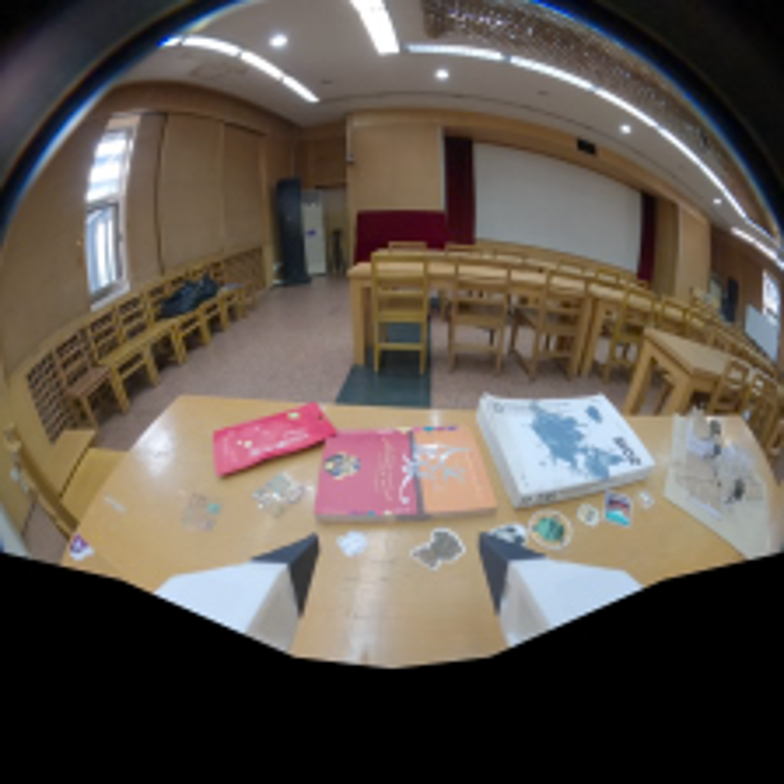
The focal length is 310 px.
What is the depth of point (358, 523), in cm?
36.3
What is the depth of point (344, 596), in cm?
27.3
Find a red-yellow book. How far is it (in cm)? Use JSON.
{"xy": [404, 470], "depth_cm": 42.5}
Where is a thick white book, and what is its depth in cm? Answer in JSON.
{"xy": [568, 446], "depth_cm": 42.8}
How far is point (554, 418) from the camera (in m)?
0.490
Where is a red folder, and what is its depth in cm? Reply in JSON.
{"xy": [243, 446], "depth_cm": 46.4}
